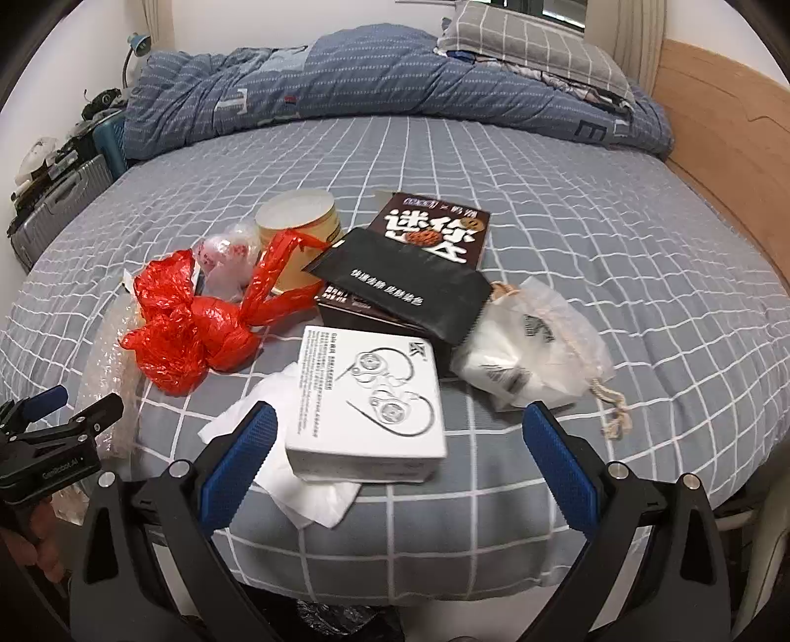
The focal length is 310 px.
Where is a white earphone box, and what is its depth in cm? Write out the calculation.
Location: (371, 399)
Opposite edges: (296, 404), (441, 405)
Apparent span = √((441 − 296)² + (405 − 404)²) = 145 px
Physical span ≈ 6.7 cm
Depth = focal length × physical span ÷ apparent span = 310 × 6.7 ÷ 145 = 14.3 cm
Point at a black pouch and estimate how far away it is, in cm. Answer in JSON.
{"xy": [405, 293], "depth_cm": 17.9}
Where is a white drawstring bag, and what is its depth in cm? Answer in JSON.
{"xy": [534, 357], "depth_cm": 16.7}
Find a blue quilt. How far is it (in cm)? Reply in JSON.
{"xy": [346, 84], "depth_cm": 62.4}
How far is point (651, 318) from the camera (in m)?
0.239
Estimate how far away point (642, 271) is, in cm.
28.1
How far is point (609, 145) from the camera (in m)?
0.710
